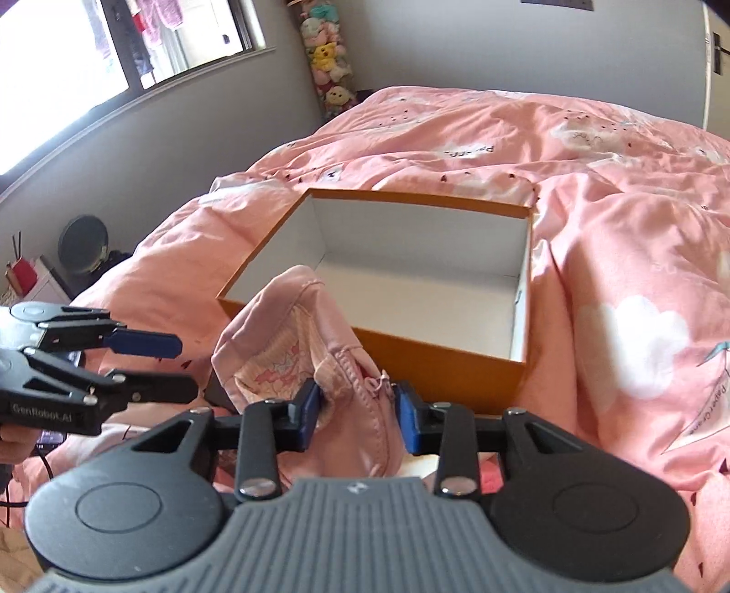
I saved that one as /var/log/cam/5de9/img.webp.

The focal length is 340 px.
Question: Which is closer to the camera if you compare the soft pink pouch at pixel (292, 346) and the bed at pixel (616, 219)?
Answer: The soft pink pouch

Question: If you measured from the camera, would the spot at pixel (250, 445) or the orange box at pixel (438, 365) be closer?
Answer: The spot at pixel (250, 445)

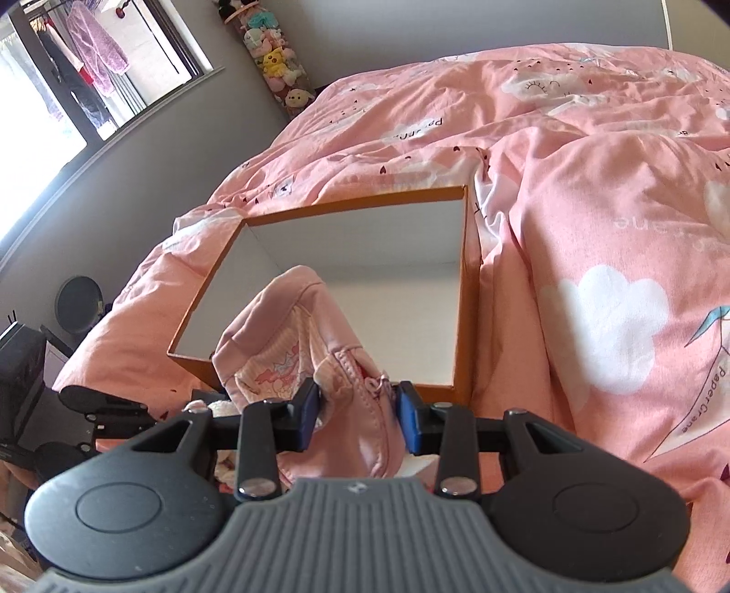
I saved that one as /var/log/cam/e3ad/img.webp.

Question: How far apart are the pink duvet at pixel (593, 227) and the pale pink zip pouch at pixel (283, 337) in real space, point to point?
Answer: 0.250 metres

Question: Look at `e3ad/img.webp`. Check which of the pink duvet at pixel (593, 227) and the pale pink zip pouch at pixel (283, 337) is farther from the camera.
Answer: The pink duvet

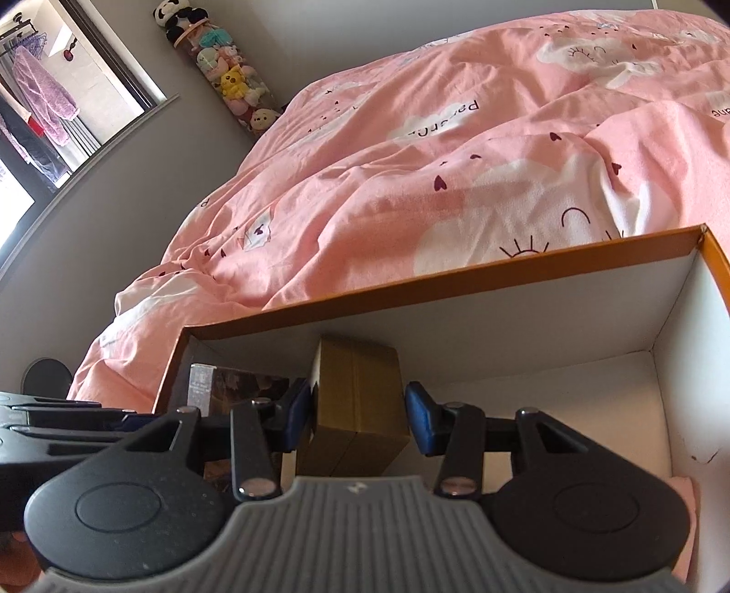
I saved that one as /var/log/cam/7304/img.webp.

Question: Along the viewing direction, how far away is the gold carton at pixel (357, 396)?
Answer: 0.140 metres

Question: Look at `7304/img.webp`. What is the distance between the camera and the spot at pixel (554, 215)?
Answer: 0.223 metres

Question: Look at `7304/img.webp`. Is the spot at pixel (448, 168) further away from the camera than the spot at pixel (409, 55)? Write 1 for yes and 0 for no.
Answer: 0

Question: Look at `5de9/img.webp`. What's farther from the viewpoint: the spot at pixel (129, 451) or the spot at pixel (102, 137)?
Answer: The spot at pixel (102, 137)

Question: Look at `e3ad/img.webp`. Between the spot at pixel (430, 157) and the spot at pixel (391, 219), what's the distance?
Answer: 0.158 metres

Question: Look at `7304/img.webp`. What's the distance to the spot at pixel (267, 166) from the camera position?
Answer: 0.623 metres

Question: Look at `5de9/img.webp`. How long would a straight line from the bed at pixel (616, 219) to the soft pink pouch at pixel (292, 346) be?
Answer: 0.395 metres

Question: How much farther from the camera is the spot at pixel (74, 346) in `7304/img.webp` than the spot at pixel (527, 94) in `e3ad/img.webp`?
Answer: 0.398 metres

